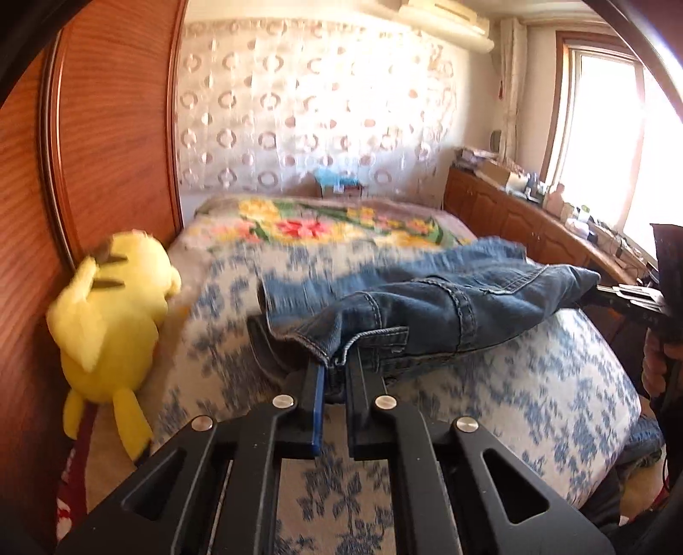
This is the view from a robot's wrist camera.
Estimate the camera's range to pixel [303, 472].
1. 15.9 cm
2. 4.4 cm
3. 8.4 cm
1

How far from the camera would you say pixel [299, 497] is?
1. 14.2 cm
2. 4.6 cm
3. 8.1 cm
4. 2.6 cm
1

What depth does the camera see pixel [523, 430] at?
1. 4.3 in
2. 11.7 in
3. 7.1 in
3

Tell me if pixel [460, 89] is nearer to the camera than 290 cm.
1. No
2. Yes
2

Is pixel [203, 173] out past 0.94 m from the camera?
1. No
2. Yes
2

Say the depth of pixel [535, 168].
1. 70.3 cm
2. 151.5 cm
2

